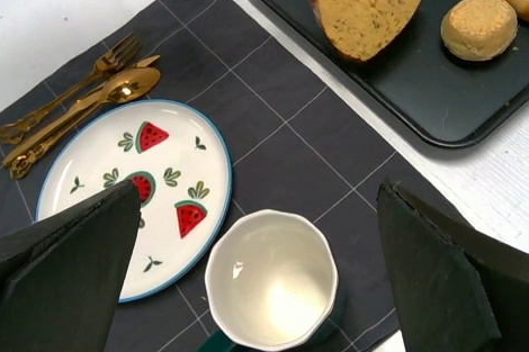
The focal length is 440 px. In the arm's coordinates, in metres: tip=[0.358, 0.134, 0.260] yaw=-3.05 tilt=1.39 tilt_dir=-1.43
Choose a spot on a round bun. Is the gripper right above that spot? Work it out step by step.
Round bun: pixel (481, 24)
Going straight down, the gripper lands at: (319, 282)
Offset right in the picture ≈ 0.150 m
Offset up in the picture ≈ 0.229 m
Picture right, in the arm's axes = (cos(yaw), sin(yaw)) = (cos(-3.05), sin(-3.05)) = (-0.996, -0.091)
Picture up, in the arm's axes = (-sin(yaw), cos(yaw)) = (0.091, -0.996)
Move = offset right × picture right + offset up × picture up = 0.150 × (-0.996, -0.091) + 0.229 × (0.091, -0.996) = (-0.129, -0.242) m
Target = tip + move = (0.358, 0.134) + (-0.129, -0.242) = (0.229, -0.108) m
Distance to move = √((-0.129)² + (-0.242)²) = 0.274 m
Lined up (within 0.02 m)? 0.274 ≥ 0.02, so no
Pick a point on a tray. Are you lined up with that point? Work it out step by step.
Tray: pixel (453, 101)
Going straight down, the gripper lands at: (319, 282)
Offset right in the picture ≈ 0.120 m
Offset up in the picture ≈ 0.175 m
Picture right, in the arm's axes = (cos(yaw), sin(yaw)) = (cos(-3.05), sin(-3.05)) = (-0.996, -0.091)
Picture up, in the arm's axes = (-sin(yaw), cos(yaw)) = (0.091, -0.996)
Move = offset right × picture right + offset up × picture up = 0.120 × (-0.996, -0.091) + 0.175 × (0.091, -0.996) = (-0.104, -0.185) m
Target = tip + move = (0.358, 0.134) + (-0.104, -0.185) = (0.254, -0.051) m
Distance to move = √((-0.104)² + (-0.185)²) = 0.212 m
Lined up (within 0.02 m)? 0.212 ≥ 0.02, so no
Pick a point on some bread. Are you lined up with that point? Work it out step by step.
Bread: pixel (362, 7)
Going straight down, the gripper lands at: (319, 282)
Offset right in the picture ≈ 0.046 m
Offset up in the picture ≈ 0.250 m
Picture right, in the arm's axes = (cos(yaw), sin(yaw)) = (cos(-3.05), sin(-3.05)) = (-0.996, -0.091)
Picture up, in the arm's axes = (-sin(yaw), cos(yaw)) = (0.091, -0.996)
Move = offset right × picture right + offset up × picture up = 0.046 × (-0.996, -0.091) + 0.250 × (0.091, -0.996) = (-0.023, -0.253) m
Target = tip + move = (0.358, 0.134) + (-0.023, -0.253) = (0.335, -0.119) m
Distance to move = √((-0.023)² + (-0.253)²) = 0.254 m
Lined up (within 0.02 m)? 0.254 ≥ 0.02, so no
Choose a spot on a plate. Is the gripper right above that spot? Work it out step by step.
Plate: pixel (160, 144)
Going straight down, the gripper lands at: (319, 282)
Offset right in the picture ≈ -0.172 m
Offset up in the picture ≈ 0.160 m
Picture right, in the arm's axes = (cos(yaw), sin(yaw)) = (cos(-3.05), sin(-3.05)) = (-0.996, -0.091)
Picture up, in the arm's axes = (-sin(yaw), cos(yaw)) = (0.091, -0.996)
Move = offset right × picture right + offset up × picture up = -0.172 × (-0.996, -0.091) + 0.160 × (0.091, -0.996) = (0.186, -0.144) m
Target = tip + move = (0.358, 0.134) + (0.186, -0.144) = (0.544, -0.010) m
Distance to move = √(0.186² + (-0.144)²) = 0.235 m
Lined up (within 0.02 m)? 0.235 ≥ 0.02, so no
